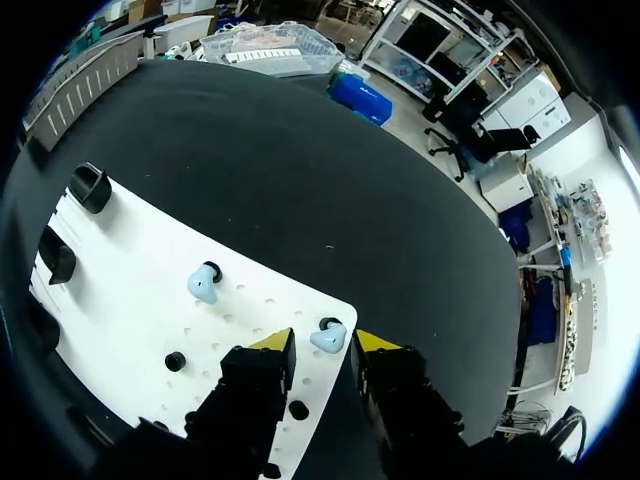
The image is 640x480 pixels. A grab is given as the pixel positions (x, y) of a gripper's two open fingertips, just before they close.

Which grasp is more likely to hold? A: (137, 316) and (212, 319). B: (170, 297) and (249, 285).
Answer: B

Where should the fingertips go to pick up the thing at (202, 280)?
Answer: [[180, 292], [237, 285]]

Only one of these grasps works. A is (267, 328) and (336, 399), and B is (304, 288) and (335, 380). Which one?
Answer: B

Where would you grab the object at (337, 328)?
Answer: [[300, 316], [332, 355]]

